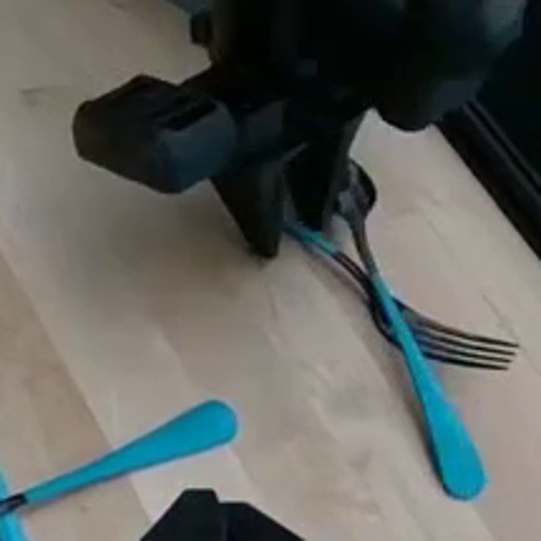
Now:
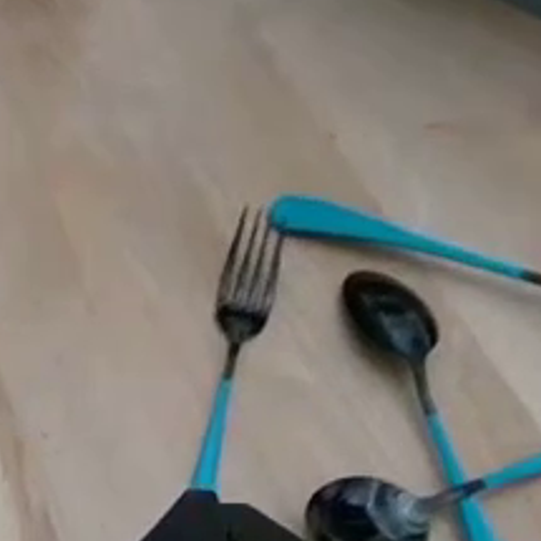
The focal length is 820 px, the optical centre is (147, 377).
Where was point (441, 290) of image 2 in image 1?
[16, 278]
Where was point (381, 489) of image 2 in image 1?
out of view
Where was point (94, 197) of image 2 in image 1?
out of view
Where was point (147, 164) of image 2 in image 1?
out of view
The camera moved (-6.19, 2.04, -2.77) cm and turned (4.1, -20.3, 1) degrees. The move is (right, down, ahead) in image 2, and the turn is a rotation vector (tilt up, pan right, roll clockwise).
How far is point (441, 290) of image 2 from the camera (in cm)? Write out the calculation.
Match in image 1: (16, 278)
Lens distortion: small
With the camera's turn undone = (16, 278) rotated by (-4.1, 20.3, -1) degrees = (309, 337)
Disparity in x = 309 - 441 = -132 px
Pixels from centre = 309 - 147 = 162 px
Depth = (focal length * move right - pixels from centre * move ahead) / disparity = (820 * (-6.19) - 162 * (-2.77)) / (-132) = (-5075.8 - (-448.74)) / (-132) = -4627.06 / (-132) = 35.1 cm
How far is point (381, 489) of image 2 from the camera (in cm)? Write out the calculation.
Match in image 1: out of view, so can't triangulate
Depth by eye ~ 26.8 cm
